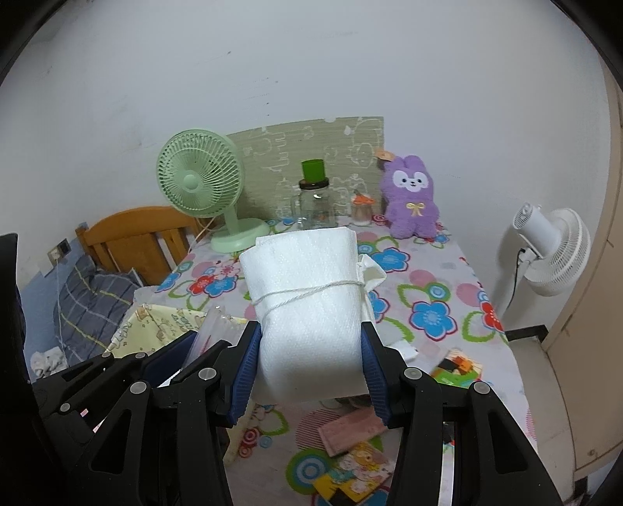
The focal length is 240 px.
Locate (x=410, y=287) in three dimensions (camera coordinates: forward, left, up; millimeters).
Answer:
(404, -182, -38)

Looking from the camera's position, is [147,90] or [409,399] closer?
[409,399]

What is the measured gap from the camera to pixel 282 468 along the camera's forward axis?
0.192 meters

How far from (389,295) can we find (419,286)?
0.062 metres

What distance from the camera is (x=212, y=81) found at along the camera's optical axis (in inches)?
19.38

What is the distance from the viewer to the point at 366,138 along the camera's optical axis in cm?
55.8

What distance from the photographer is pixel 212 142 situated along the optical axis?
0.411 metres

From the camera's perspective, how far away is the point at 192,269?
0.557m

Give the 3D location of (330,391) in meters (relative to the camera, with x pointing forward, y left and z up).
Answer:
(0.105, -0.010, -0.060)

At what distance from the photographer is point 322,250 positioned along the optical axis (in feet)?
0.389

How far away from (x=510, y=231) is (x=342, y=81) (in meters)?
0.719

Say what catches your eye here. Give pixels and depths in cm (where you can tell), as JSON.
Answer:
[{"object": "white floor fan", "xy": [553, 249]}, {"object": "purple plush rabbit", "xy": [411, 202], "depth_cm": 51.1}]

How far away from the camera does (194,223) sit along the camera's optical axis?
28.87 inches

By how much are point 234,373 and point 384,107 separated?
0.654 meters

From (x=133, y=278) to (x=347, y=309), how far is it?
113.5 centimetres

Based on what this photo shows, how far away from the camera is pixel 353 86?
478 millimetres

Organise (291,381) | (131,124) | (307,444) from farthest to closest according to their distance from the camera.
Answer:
(131,124) > (307,444) > (291,381)

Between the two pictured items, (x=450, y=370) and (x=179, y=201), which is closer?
(x=450, y=370)
